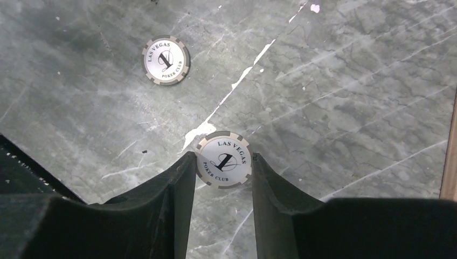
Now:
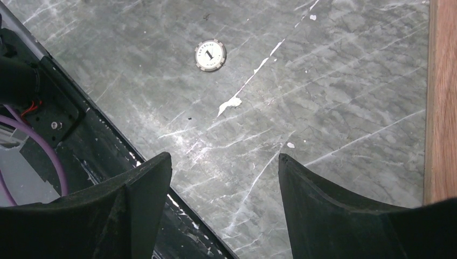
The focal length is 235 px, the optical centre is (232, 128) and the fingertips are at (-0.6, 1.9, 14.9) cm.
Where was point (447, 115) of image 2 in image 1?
out of view
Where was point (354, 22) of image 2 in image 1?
[371, 19]
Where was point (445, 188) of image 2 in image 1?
out of view
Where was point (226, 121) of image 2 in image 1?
[195, 154]
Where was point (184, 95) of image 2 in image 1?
[132, 119]
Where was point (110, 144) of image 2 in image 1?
[31, 188]
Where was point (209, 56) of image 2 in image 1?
[165, 63]
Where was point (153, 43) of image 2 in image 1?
[75, 38]
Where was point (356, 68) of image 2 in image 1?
[369, 86]
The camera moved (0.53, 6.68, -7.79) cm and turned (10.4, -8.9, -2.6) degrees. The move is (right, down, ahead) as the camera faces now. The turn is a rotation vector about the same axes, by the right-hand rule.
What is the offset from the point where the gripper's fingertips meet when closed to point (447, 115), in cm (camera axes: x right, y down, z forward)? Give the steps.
Same point in image 1: out of view, so can't triangulate
Estimated depth ≈ 21.2 cm
Right of the camera ≈ 19.7 cm
Down from the camera ≈ -1.2 cm
Offset = (right, down, depth) - fingertips = (19.7, -1.2, 21.2) - (-0.6, 1.9, 14.9) = (20.3, -3.1, 6.3) cm
Between the fingers? no
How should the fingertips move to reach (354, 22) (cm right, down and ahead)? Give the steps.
Same point in image 1: (371, 19)
Lens distortion: small
Without the rotation = (371, 19) rotated by (-10.4, 8.9, 2.6) degrees = (418, 66)
Shift in x = 418 - 354 = 64 px
Pixels from centre = 418 - 232 = 186 px
Depth = (focal length × move right - pixels from centre × move ahead) / shift = (235 × 0.53 - 186 × (-7.79)) / 64 = (124.55 - (-1448.94)) / 64 = 1573.49 / 64 = 24.6 cm
Right of the camera ≈ 12.9 cm
Down from the camera ≈ -11.2 cm
Offset = (right, down, depth) - fingertips = (12.9, -11.2, 24.6) - (-0.6, 1.9, 14.9) = (13.5, -13.1, 9.7) cm
Between the fingers? no
